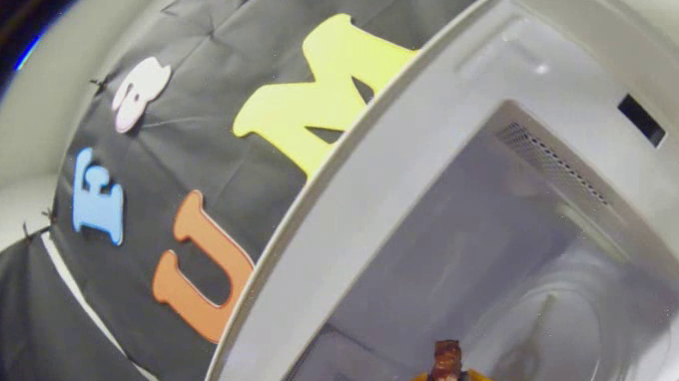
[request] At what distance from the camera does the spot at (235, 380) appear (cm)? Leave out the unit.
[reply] 12.2
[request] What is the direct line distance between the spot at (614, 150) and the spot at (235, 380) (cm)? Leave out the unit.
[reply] 19.6
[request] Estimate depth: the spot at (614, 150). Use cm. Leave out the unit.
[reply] 8.2
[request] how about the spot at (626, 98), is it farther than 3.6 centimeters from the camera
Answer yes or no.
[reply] Yes.
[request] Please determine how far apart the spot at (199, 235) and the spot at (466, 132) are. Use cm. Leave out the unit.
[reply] 66.2
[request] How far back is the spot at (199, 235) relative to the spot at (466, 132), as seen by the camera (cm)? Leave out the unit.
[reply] 54.8
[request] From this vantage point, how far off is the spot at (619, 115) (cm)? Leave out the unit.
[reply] 7.8
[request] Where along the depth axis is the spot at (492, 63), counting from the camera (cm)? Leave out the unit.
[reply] 9.2
